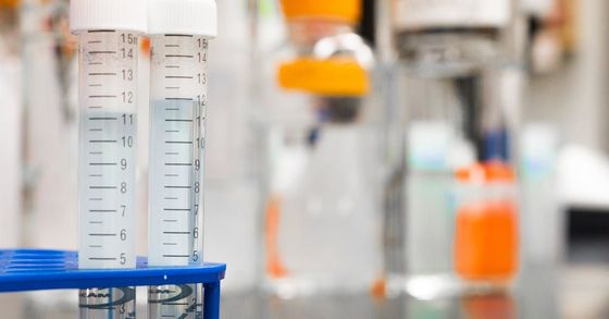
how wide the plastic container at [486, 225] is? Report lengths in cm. about 4 cm
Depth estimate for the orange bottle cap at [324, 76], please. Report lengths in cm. about 102 cm
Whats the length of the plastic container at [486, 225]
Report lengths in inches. about 3 in
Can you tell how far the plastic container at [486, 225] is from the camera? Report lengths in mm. about 1117 mm
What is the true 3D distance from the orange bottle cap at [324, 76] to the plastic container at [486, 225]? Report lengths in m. about 0.17 m
